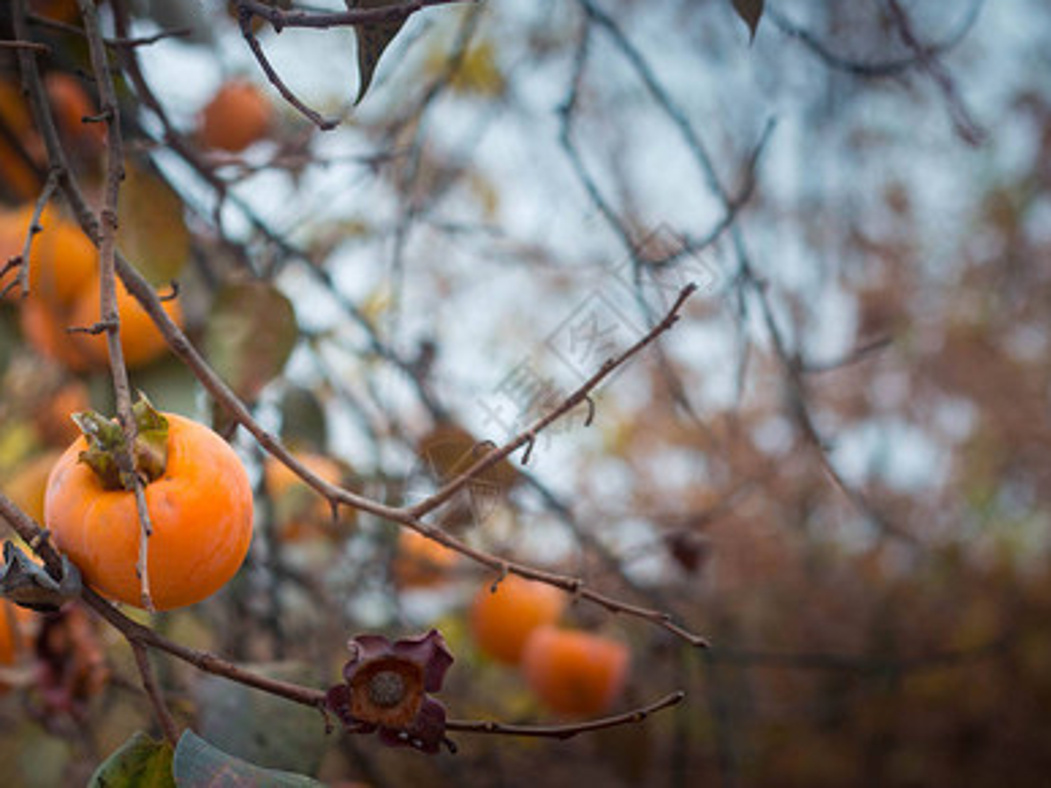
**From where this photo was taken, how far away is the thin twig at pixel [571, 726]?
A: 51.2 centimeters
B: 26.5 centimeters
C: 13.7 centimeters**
A

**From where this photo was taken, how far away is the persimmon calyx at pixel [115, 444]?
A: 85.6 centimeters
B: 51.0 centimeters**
B

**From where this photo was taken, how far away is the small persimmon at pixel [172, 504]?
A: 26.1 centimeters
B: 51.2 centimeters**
B

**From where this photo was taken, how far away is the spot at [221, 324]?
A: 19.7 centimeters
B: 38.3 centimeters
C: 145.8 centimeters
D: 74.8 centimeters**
D

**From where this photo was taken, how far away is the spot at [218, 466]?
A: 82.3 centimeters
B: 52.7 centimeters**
B

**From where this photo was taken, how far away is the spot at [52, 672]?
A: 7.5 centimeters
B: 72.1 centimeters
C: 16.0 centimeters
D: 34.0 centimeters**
B

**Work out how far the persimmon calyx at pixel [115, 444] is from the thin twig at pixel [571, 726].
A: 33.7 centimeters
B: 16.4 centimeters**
B

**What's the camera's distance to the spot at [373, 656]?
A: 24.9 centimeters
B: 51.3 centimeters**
B

